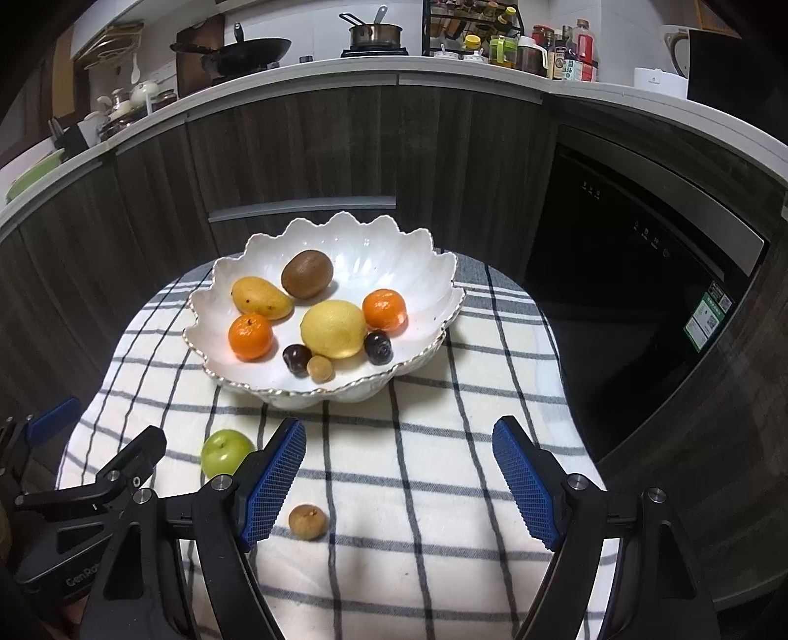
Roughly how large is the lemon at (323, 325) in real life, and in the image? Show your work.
True size ≈ 6.1 cm
Edges: (301, 319), (364, 337)
Apparent size = √((364 - 301)² + (337 - 319)²) = 66 px
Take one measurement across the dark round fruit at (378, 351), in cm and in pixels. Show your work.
True size ≈ 3.2 cm
Edges: (372, 331), (383, 364)
Apparent size = √((383 - 372)² + (364 - 331)²) = 35 px
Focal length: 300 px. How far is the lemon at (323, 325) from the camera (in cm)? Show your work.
Distance from the camera = focal length × true size / apparent size = 300 × 6.1 / 66 = 27.7 cm
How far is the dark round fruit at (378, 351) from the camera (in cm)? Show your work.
Distance from the camera = focal length × true size / apparent size = 300 × 3.2 / 35 = 27.4 cm
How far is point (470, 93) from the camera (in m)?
0.529
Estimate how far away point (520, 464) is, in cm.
8.6
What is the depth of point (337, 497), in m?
0.207
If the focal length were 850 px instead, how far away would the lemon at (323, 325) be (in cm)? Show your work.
Distance from the camera = focal length × true size / apparent size = 850 × 6.1 / 66 = 78.6 cm
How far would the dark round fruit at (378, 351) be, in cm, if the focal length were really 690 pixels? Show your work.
Distance from the camera = focal length × true size / apparent size = 690 × 3.2 / 35 = 63.1 cm
